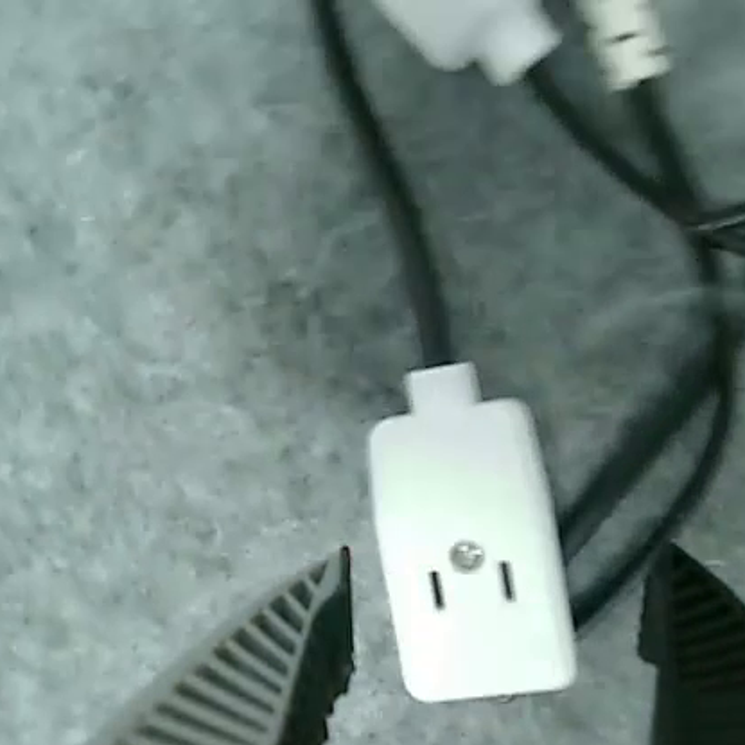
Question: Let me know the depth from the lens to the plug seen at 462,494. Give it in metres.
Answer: 0.134 m.

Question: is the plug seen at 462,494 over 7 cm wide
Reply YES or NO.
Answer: NO.

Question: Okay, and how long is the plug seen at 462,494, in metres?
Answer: 0.056 m.

